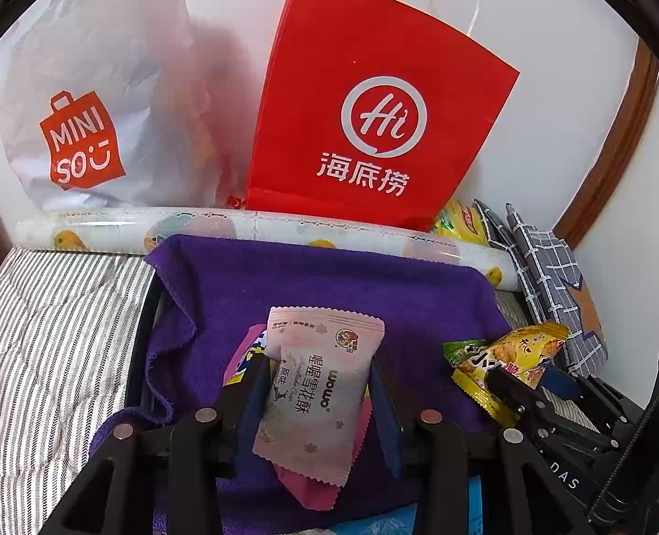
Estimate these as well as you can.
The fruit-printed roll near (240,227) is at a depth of 23.1 cm.
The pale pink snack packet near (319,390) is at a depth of 10.6 cm.
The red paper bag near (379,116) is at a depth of 23.7 cm.
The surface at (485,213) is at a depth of 43.9 cm.
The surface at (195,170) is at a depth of 23.8 cm.
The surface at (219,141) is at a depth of 26.4 cm.
